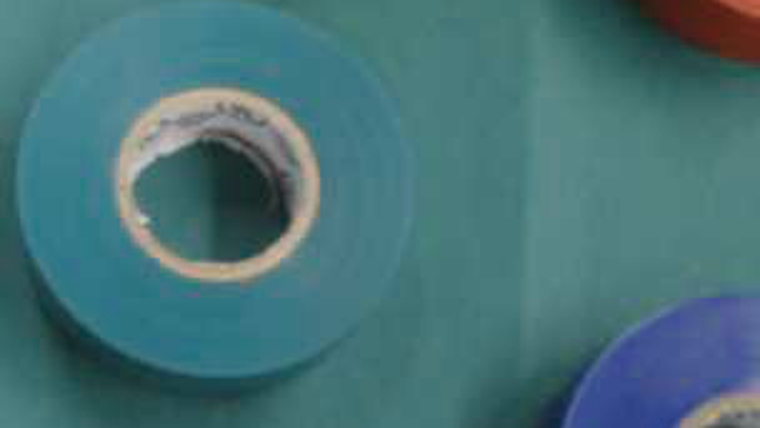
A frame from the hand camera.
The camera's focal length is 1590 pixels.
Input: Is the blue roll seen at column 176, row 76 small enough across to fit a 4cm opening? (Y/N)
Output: N
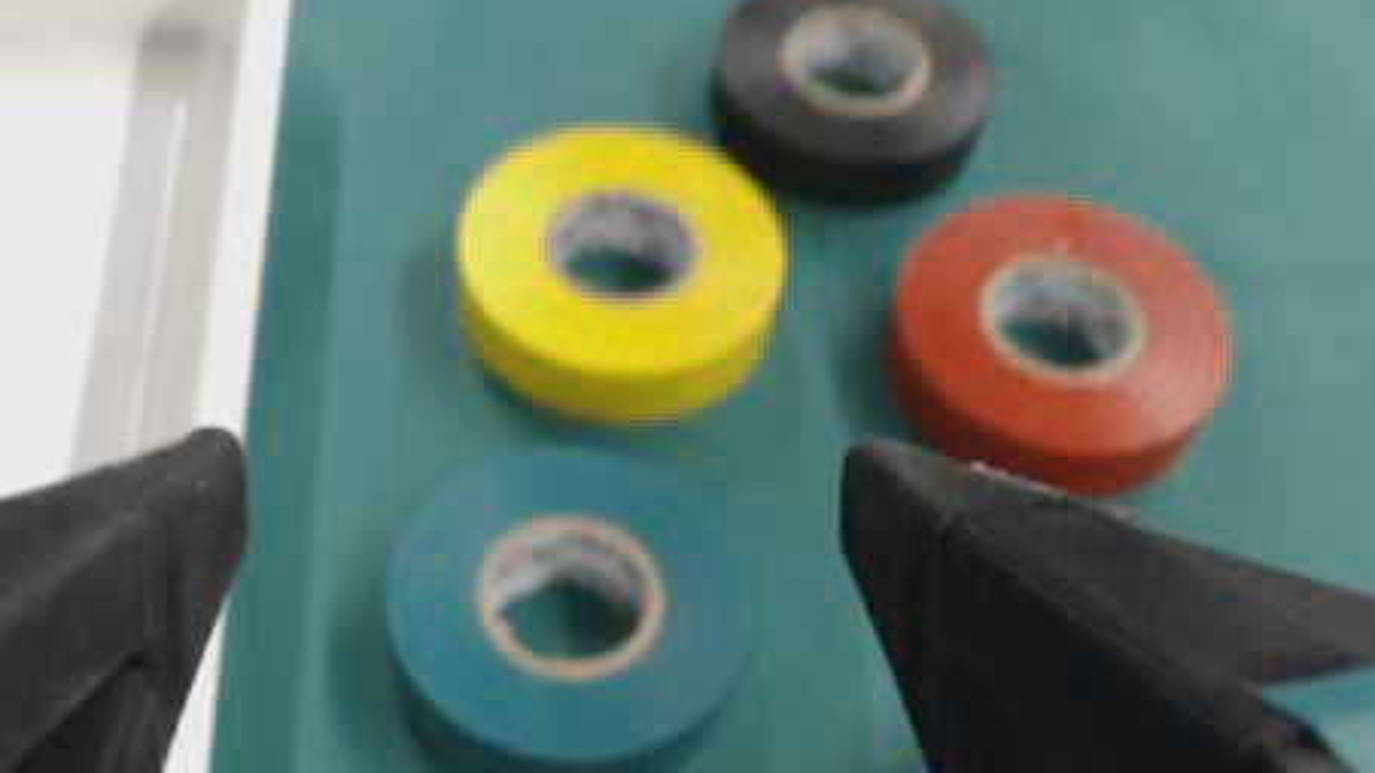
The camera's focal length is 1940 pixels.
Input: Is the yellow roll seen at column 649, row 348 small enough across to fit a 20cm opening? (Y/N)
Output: Y
